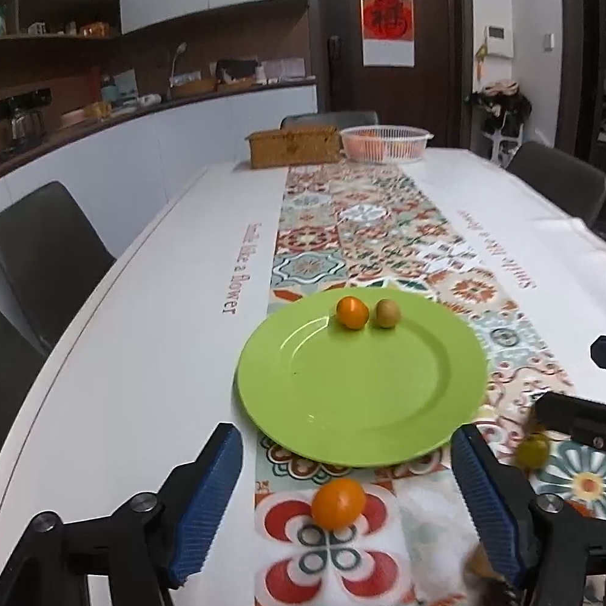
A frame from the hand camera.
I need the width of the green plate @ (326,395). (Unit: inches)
Somewhere near 8.5 inches.
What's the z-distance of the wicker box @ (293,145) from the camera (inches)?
Close to 37.0 inches.
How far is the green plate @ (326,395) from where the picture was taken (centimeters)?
Maybe 31.4 centimeters.
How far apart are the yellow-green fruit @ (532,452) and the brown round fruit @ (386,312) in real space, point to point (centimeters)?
~19.4 centimeters
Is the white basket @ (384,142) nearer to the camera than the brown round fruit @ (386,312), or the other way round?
The brown round fruit is closer to the camera.
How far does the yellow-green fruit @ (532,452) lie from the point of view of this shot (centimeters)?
23.9 centimeters or so.
